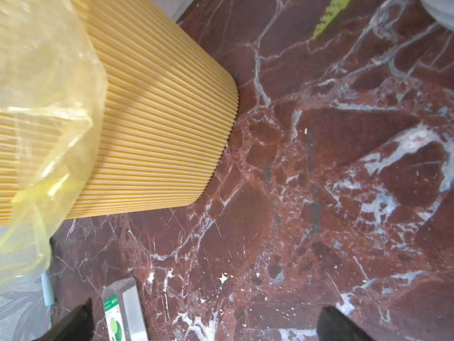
You point straight at the close white-capped bottle near [125, 321] after moving one hundred twenty-five millimetres to the left and two hundred seventy-six millimetres down.
In this image, the depth of the close white-capped bottle near [125, 321] is roughly three hundred eighty-five millimetres.
